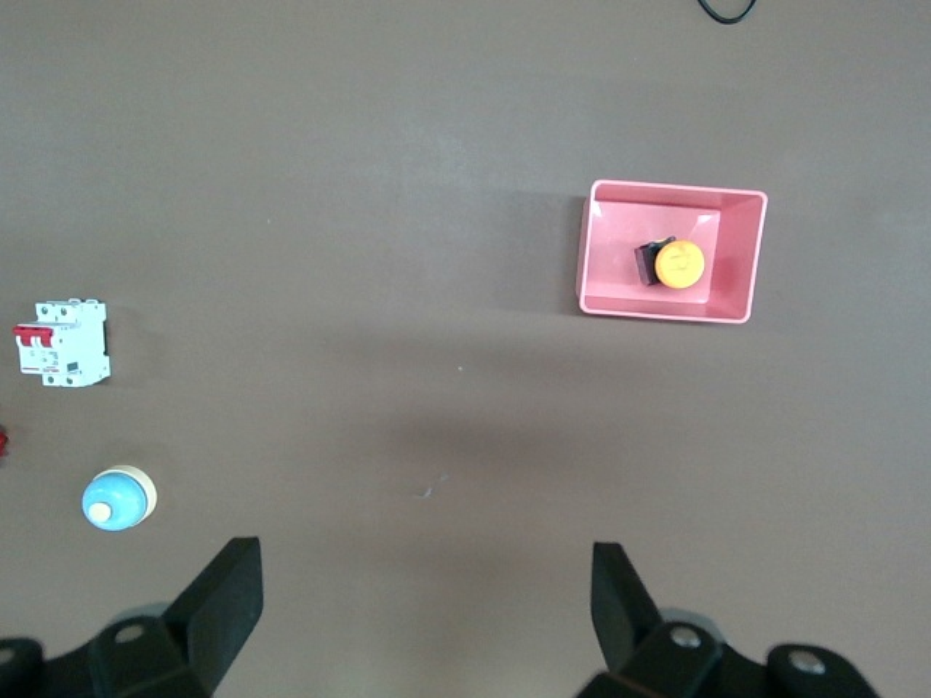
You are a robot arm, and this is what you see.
[request] How should the jaws travel relative to themselves to get to the pink tray at pixel [629, 214]? In centimeters, please.
[reply] 16.3 cm right, 14.4 cm up and 37.7 cm forward
[request] Say how far the tool tip is from the yellow button at pixel [680, 261]. In centimeters, please.
[reply] 36.6 cm
